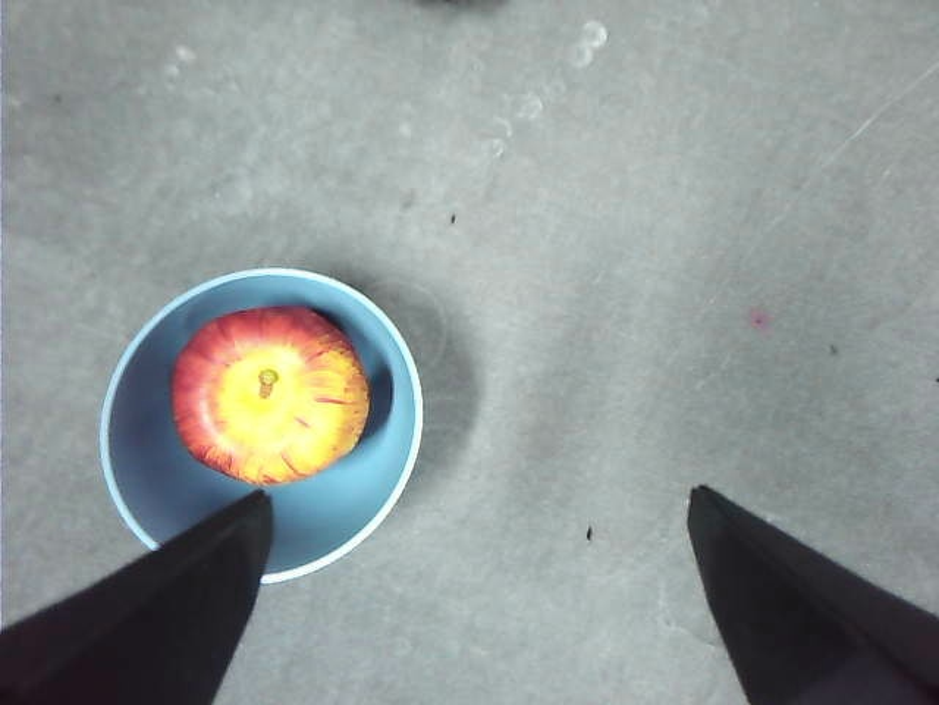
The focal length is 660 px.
Input: Measure how far the blue bowl at column 165, row 491 is from the gripper's fingertips. In centimeters, please. No need to be exact. Spell it out.
Output: nineteen centimetres
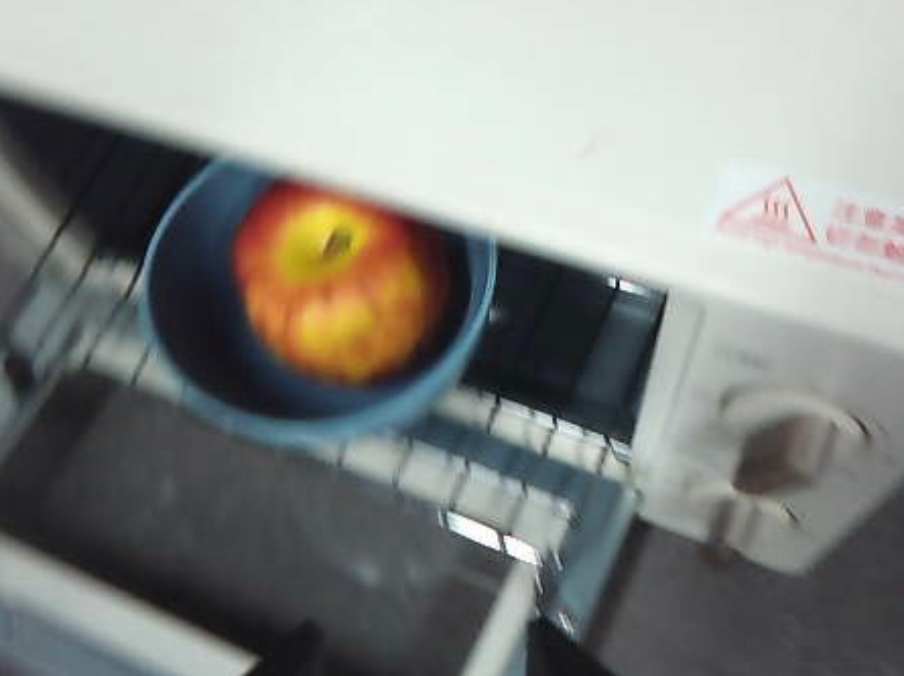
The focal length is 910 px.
Input: Measure how far the apple at column 344, row 281 is from the gripper's fingertips. In centimeters, please. No need to be exact. Spell it out.
Output: seventeen centimetres
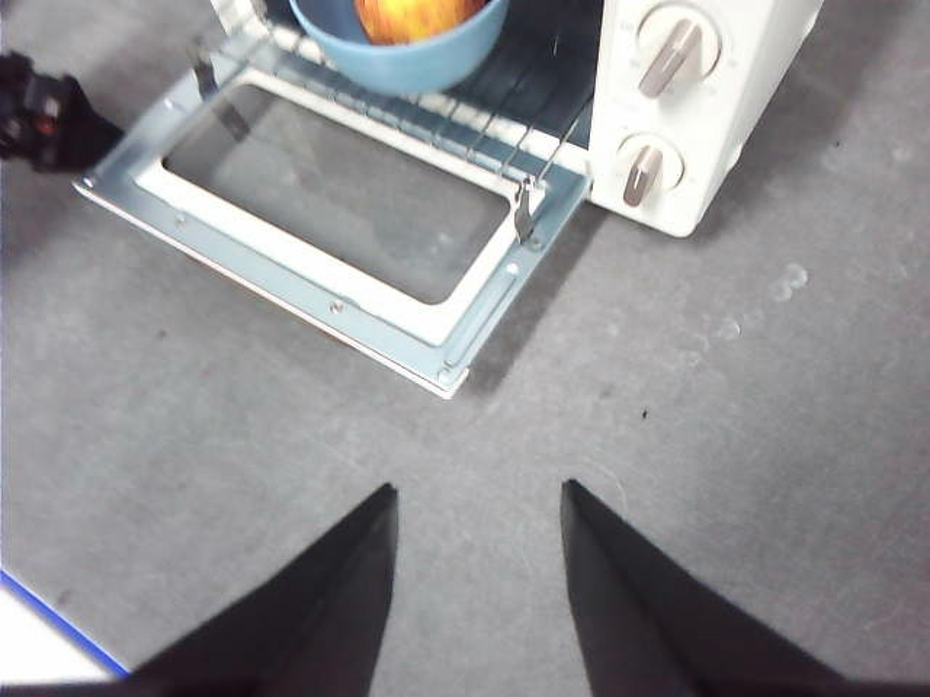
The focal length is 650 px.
Input: Measure how far the blue bowl at column 433, row 64 is from the gripper's fingertips. In centimeters, please. No need to be exact. Spell it out.
Output: twenty-eight centimetres
